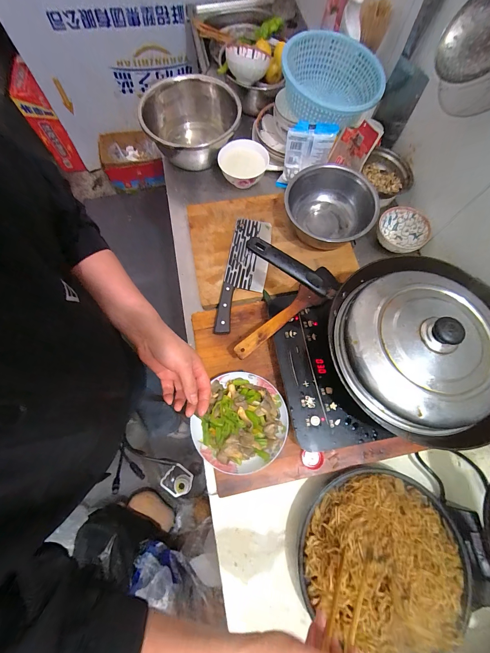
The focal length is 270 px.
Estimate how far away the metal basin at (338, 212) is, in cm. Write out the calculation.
Endpoints: (284, 207), (379, 207)
Physical size ≈ 22.2 cm
Size in the image = 379 − 284 = 95 px
Depth = focal length × physical size / size in the image = 270 × 22.2 / 95 = 63.1 cm
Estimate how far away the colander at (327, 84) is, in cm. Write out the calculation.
Endpoints: (283, 77), (385, 77)
Physical size ≈ 23.7 cm
Size in the image = 385 − 283 = 102 px
Depth = focal length × physical size / size in the image = 270 × 23.7 / 102 = 62.7 cm
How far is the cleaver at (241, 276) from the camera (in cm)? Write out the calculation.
Endpoints: (252, 219), (227, 334)
Physical size ≈ 26.8 cm
Size in the image = √((252 − 227)² + (334 − 219)²) = 118 px
Depth = focal length × physical size / size in the image = 270 × 26.8 / 118 = 61.3 cm
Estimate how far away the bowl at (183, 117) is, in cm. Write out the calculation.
Endpoints: (138, 117), (241, 117)
Physical size ≈ 27.4 cm
Size in the image = 241 − 138 = 103 px
Depth = focal length × physical size / size in the image = 270 × 27.4 / 103 = 71.8 cm
